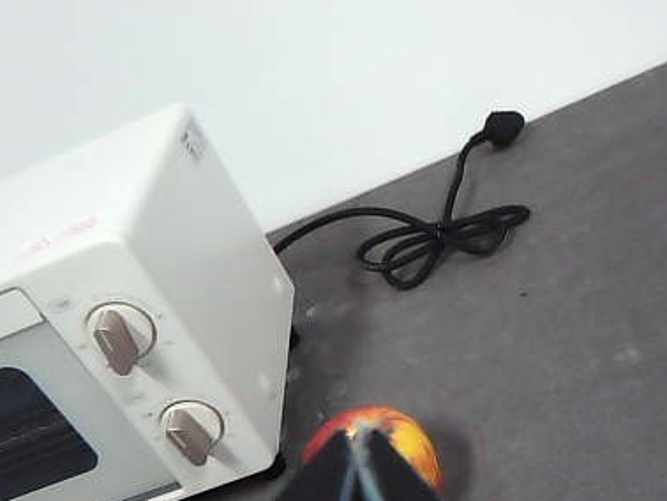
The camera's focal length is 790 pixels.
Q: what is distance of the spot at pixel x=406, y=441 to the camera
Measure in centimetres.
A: Its depth is about 41.1 centimetres.
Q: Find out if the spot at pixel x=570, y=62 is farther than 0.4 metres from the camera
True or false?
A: true
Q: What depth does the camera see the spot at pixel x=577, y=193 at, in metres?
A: The camera is 0.652 metres from the spot at pixel x=577, y=193.
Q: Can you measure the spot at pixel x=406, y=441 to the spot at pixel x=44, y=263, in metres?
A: Straight line: 0.206 metres.
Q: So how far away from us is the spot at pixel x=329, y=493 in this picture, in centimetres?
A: Close to 10.1 centimetres.
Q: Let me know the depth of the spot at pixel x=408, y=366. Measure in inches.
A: I'd say 22.0 inches.
